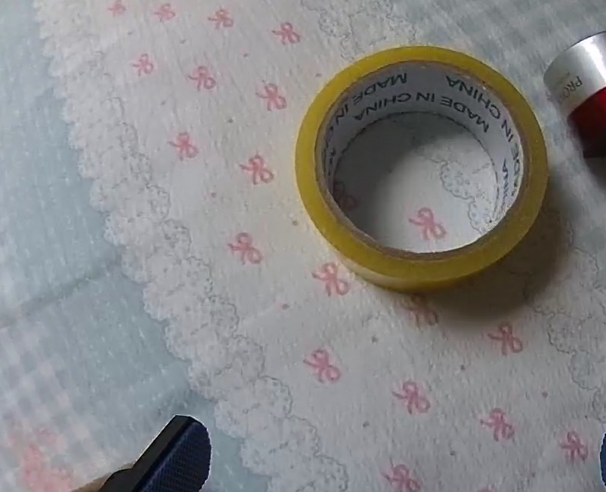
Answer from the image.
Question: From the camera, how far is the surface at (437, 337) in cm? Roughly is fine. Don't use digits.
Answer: nineteen centimetres

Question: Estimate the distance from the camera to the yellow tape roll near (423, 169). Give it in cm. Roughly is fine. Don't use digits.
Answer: twenty centimetres

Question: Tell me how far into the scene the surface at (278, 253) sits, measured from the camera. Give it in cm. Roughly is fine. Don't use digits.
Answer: twenty-one centimetres

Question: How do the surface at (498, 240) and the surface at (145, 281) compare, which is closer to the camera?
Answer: the surface at (498, 240)

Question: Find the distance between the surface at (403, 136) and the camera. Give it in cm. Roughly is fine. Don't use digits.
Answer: twenty-one centimetres

